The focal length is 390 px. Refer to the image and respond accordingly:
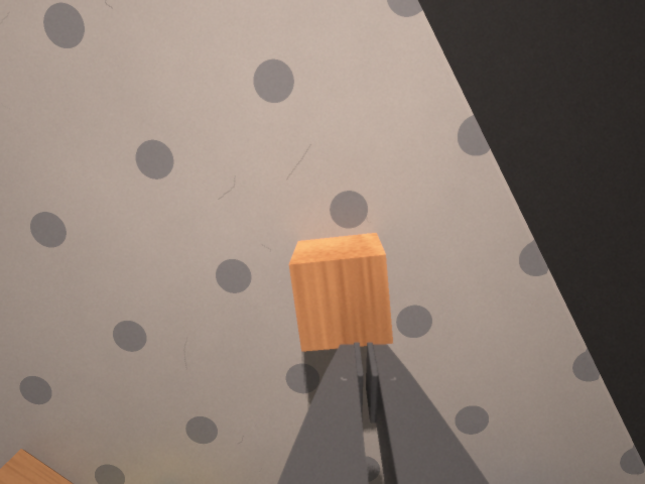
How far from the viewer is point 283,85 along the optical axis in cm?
14.7

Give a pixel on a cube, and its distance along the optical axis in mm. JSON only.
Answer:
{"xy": [341, 291], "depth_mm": 132}

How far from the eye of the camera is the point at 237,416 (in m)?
0.183

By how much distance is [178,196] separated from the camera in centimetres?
15.9

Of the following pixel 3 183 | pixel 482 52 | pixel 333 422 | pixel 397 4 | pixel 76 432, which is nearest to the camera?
pixel 333 422

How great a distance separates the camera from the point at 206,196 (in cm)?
15.8

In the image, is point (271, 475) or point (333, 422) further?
point (271, 475)

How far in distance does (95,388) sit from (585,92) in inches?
44.68

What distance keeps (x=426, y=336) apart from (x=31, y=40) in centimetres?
19.3

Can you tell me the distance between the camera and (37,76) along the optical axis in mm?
149

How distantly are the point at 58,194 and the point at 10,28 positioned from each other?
0.062 meters

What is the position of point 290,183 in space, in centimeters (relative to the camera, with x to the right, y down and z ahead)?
(-1.3, -2.3, 15.6)

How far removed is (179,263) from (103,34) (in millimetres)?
90

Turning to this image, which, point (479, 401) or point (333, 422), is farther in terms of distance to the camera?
point (479, 401)

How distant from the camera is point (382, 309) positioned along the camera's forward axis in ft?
0.436

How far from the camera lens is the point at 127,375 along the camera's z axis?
7.08 inches

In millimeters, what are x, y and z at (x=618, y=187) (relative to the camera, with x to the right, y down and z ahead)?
(743, -138, 991)

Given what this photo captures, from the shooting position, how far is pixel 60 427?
188 mm
